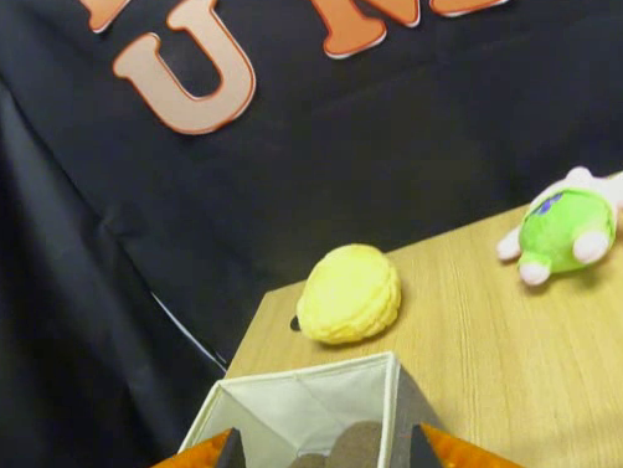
Operator: Across, is the yellow ball seen at (350, 294) bigger than 31 cm?
Robot: no
Operator: Which sits in front relative to the camera, the green plush toy seen at (570, 231) or the yellow ball seen at (350, 294)?
Robot: the green plush toy
